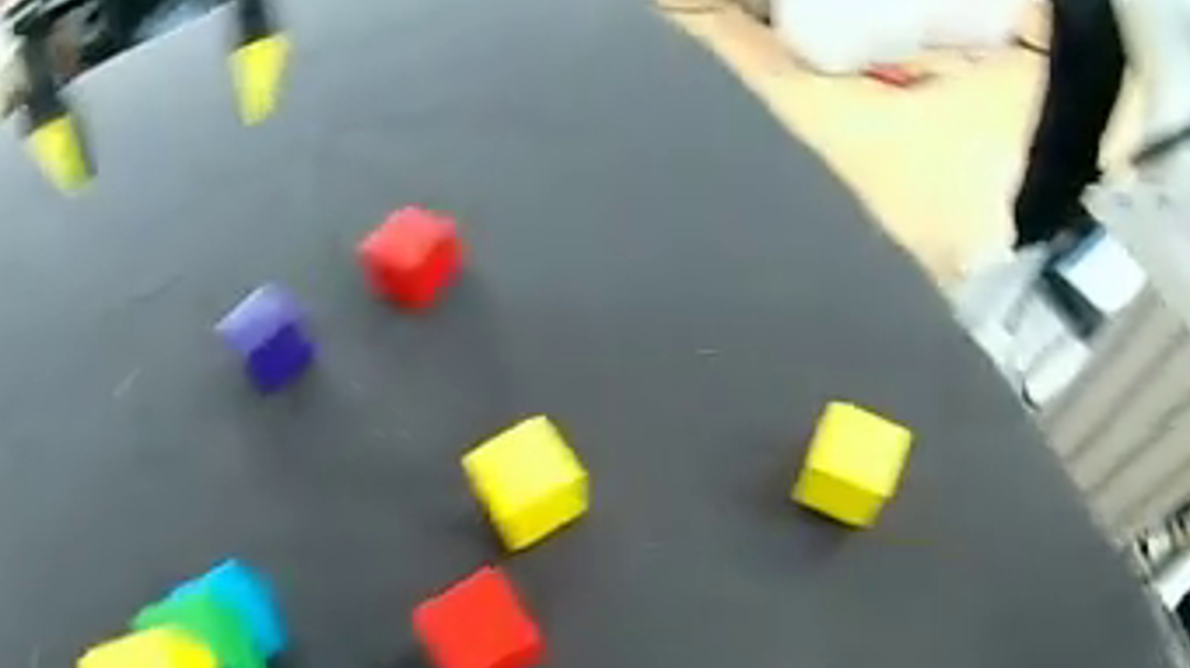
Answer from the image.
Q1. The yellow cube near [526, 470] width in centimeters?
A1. About 3.5 cm

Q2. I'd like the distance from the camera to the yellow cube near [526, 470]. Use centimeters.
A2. About 26.5 cm

